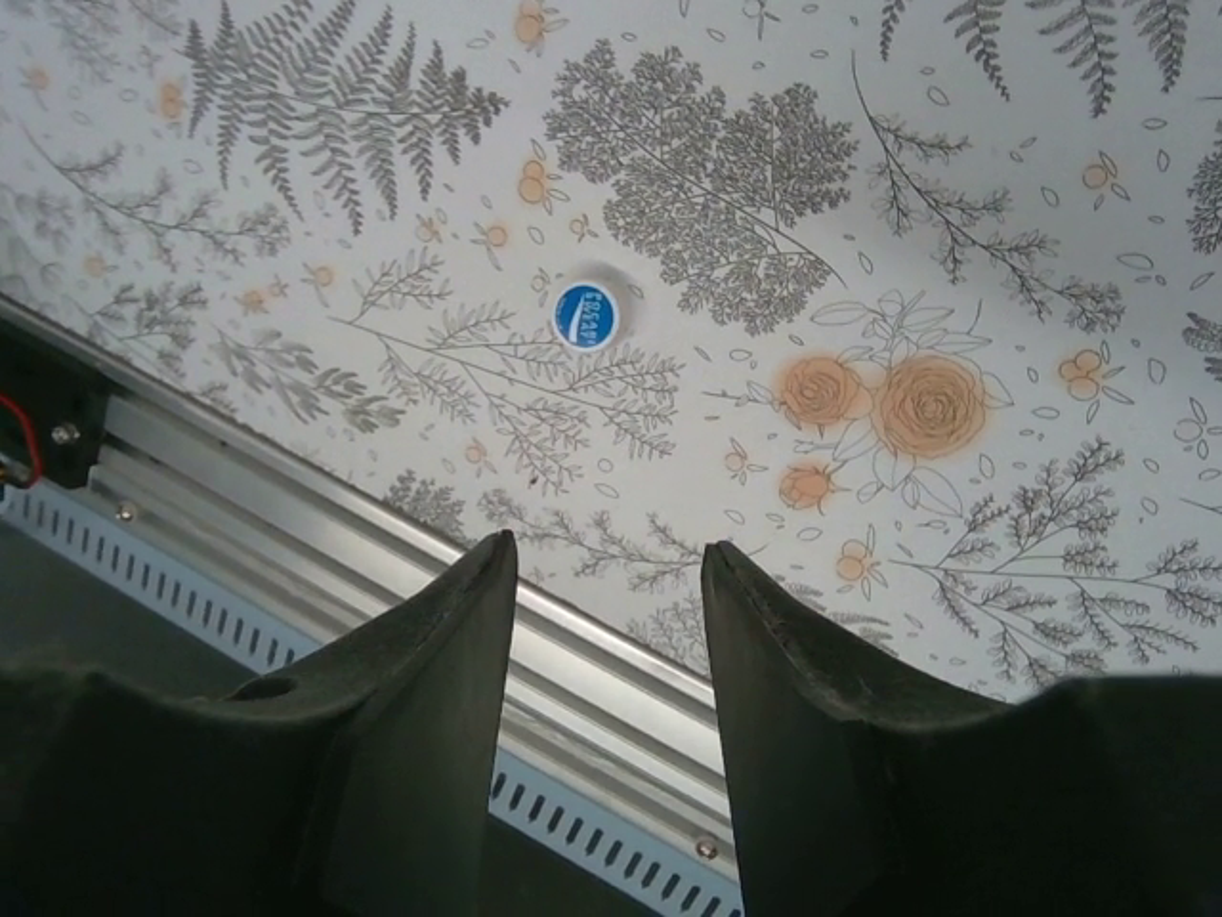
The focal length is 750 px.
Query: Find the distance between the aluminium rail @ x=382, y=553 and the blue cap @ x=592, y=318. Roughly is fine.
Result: Approx. 17 centimetres
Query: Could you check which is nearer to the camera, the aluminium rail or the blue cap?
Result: The blue cap
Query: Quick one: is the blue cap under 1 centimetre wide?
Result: Nope
